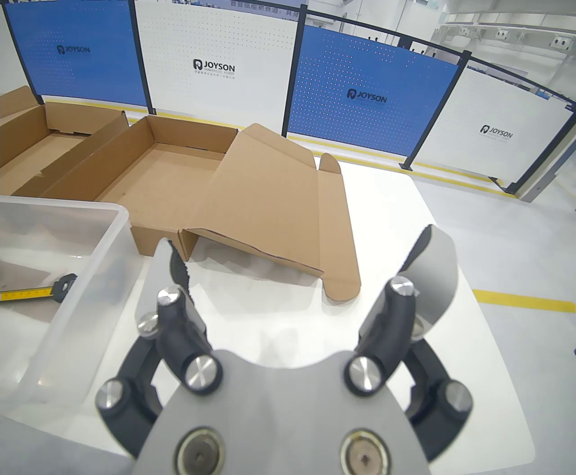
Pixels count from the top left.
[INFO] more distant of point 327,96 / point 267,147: Point 327,96.
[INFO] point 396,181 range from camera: 56.1 centimeters.
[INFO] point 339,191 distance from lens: 48.7 centimeters.
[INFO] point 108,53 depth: 195.8 centimeters.
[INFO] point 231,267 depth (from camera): 32.0 centimeters.
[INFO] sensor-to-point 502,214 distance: 206.1 centimeters.
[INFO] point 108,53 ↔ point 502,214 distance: 429.7 centimeters.
